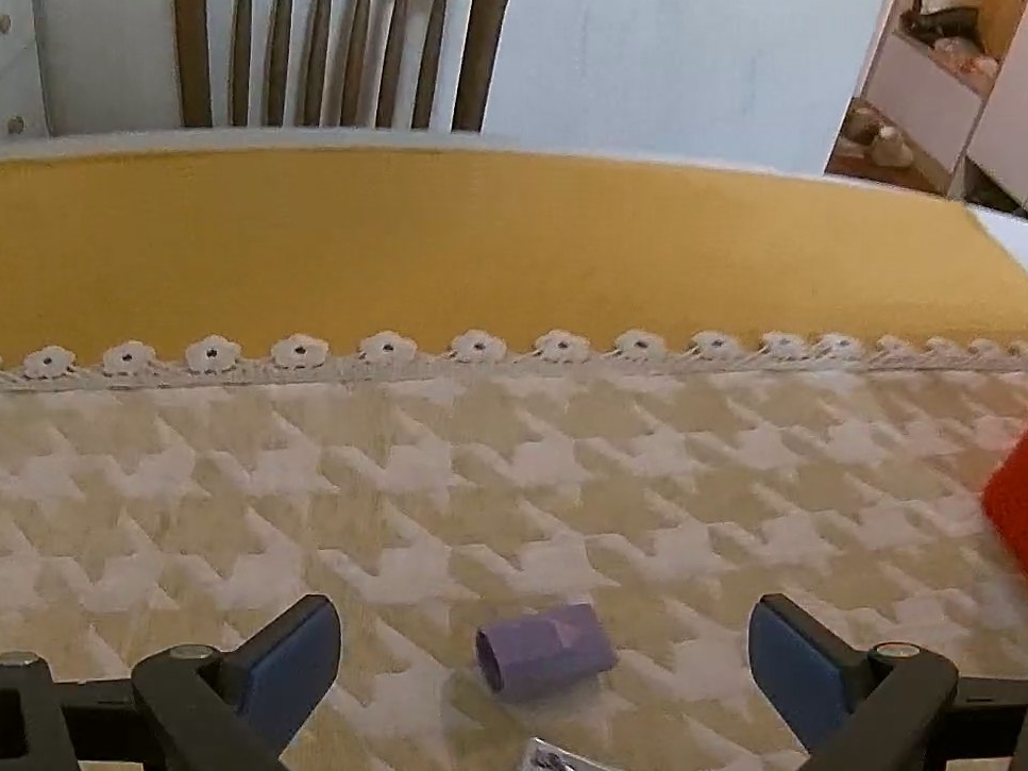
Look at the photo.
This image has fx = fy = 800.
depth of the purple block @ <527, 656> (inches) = 8.3
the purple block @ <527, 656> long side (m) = 0.037
